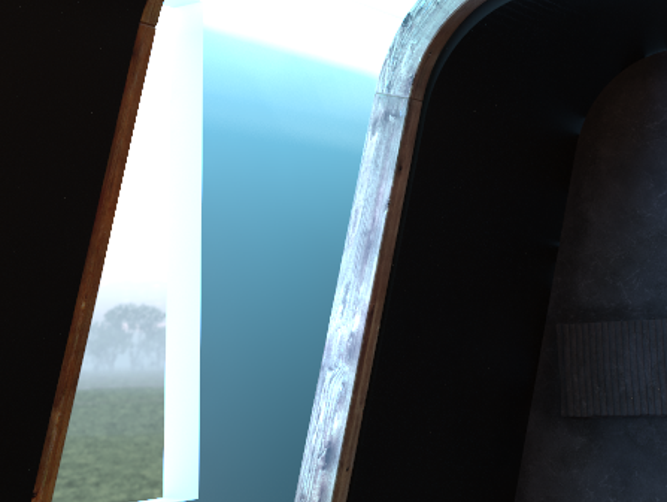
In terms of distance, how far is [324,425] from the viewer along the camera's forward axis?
5599 millimetres

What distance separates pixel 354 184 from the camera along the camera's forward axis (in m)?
7.22

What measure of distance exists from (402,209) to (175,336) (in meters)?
1.30

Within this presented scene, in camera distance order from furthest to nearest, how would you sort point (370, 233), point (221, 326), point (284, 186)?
point (284, 186) → point (221, 326) → point (370, 233)

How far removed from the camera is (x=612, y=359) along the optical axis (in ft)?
21.7

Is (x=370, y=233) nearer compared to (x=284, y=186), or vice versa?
(x=370, y=233)

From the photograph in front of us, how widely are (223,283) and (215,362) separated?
0.35 m

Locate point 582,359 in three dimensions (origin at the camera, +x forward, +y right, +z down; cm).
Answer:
(671, 125, 53)

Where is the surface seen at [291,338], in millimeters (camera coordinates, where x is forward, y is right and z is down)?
(6675, -199, 413)

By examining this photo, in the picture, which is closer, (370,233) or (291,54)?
(370,233)

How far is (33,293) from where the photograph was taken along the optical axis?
3.99m

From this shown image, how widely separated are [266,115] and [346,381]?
163cm

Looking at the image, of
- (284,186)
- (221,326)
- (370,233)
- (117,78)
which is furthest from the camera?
(284,186)

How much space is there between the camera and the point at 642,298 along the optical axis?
6562 millimetres

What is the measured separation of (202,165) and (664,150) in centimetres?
230

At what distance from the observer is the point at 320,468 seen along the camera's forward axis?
5599 mm

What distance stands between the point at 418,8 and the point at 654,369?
7.36 feet

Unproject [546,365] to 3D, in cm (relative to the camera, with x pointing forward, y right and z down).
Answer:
(684, 109, 57)

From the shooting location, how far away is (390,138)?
18.0 feet

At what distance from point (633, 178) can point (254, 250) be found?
1.93 metres

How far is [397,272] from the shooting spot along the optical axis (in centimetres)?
559

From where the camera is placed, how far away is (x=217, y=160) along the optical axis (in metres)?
6.27

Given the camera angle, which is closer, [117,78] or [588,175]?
[117,78]
